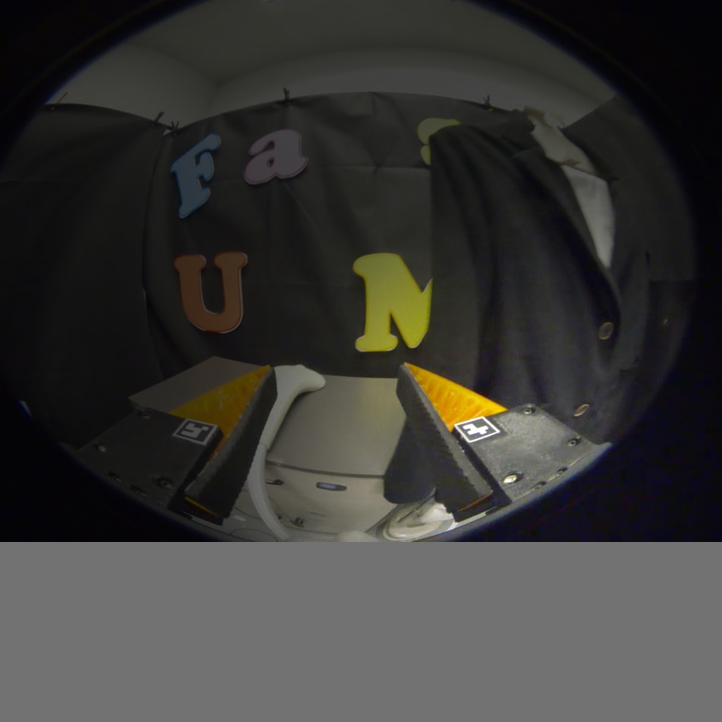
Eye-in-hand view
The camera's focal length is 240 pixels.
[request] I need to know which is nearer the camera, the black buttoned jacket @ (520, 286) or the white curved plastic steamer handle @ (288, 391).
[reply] The black buttoned jacket is in front.
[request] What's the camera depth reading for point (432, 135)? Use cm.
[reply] Roughly 26.5 centimeters.
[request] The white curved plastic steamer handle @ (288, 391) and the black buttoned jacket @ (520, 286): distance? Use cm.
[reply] Best guess: 37.4 centimeters.
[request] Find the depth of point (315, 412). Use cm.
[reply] The camera is 33.3 centimeters from point (315, 412).
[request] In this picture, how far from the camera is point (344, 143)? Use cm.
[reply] About 66.9 centimeters.
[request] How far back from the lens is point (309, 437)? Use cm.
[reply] 26.4 centimeters.
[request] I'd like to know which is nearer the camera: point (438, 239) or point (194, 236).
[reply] Point (438, 239).
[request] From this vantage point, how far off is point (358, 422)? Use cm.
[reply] I'd say 30.7 centimeters.
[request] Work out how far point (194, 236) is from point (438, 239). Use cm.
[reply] Looks like 77.2 centimeters.
